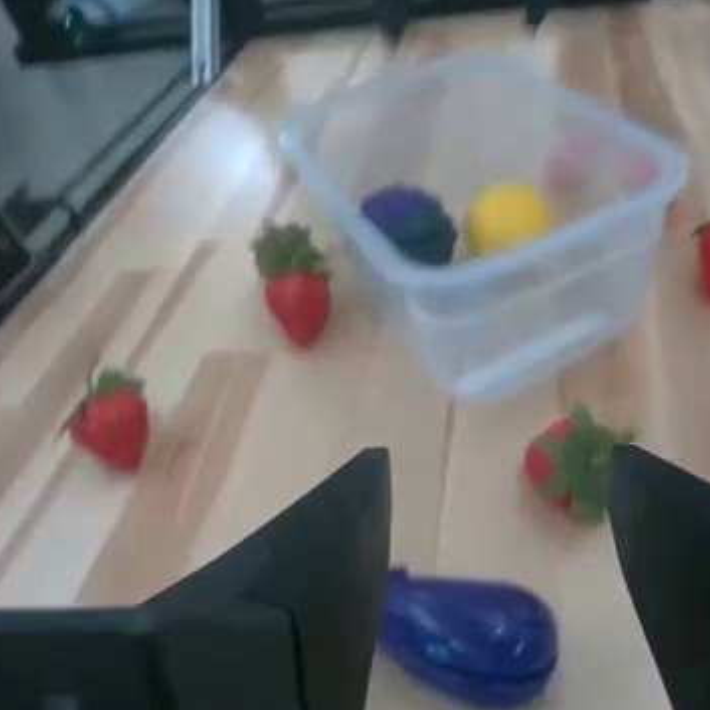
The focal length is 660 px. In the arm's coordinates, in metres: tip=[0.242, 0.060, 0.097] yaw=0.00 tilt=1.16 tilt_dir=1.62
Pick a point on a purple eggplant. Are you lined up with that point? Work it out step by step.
Purple eggplant: pixel (471, 630)
Going straight down, the gripper lands at: (518, 672)
Error right in the picture: about -0.012 m
Error up in the picture: about 0.011 m
Picture right, in the arm's axes = (cos(yaw), sin(yaw)) = (cos(0.00), sin(0.00)) = (1.000, 0.000)
Picture up, in the arm's axes = (-sin(yaw), cos(yaw)) = (0.000, 1.000)
Move = error right * picture right + error up * picture up = -0.012 * (1.000, 0.000) + 0.011 * (0.000, 1.000) = (-0.012, 0.011) m
Target = tip + move = (0.242, 0.060) + (-0.012, 0.011) = (0.230, 0.071) m
Distance to move = sqrt((-0.012)^2 + 0.011^2) = 0.016 m
Lined up (within 0.02 m)? 0.016 < 0.02, so yes
